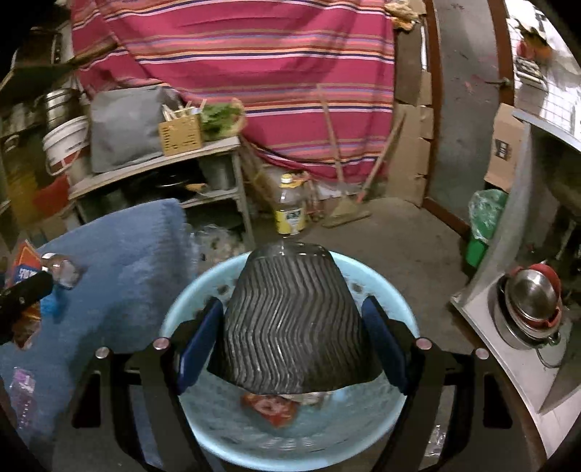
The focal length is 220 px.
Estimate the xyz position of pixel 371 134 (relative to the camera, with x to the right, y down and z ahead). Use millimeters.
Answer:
(499, -653, 1233)

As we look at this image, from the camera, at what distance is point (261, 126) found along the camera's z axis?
107.2cm

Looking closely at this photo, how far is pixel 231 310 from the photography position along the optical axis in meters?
0.10

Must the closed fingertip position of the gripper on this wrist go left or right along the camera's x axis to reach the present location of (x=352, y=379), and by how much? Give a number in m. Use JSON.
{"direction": "right", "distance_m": 0.024}

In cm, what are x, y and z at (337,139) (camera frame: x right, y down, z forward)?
(26.8, -57.8, 120.4)

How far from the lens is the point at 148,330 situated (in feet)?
0.66

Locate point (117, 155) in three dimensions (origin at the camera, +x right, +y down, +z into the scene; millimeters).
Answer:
(-718, -344, 667)

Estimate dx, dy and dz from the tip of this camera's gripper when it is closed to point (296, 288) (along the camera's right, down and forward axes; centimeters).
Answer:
(0.1, -1.3, -2.7)

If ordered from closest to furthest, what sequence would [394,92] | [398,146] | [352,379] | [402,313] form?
[352,379] < [402,313] < [394,92] < [398,146]

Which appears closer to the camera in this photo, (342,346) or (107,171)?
(342,346)

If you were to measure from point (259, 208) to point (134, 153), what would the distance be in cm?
70.2

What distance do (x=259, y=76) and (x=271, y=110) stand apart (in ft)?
0.68

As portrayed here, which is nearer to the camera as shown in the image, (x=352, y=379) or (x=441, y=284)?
(x=352, y=379)

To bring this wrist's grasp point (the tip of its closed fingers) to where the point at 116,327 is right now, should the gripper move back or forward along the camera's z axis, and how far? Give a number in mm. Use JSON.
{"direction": "forward", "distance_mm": 54}

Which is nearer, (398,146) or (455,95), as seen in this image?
(455,95)

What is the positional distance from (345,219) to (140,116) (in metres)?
1.14

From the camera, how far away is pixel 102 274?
0.25 m

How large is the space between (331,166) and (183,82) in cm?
95.5

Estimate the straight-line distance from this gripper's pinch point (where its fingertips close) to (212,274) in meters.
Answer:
0.15

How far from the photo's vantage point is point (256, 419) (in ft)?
0.86

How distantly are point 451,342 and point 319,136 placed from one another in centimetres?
120.0

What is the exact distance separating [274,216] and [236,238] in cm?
21.9

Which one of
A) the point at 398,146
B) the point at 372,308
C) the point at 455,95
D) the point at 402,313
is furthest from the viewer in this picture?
the point at 398,146

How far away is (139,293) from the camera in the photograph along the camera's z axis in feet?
0.77

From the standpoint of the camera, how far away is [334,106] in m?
1.10

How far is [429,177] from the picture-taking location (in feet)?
4.03

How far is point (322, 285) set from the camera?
10.6 cm
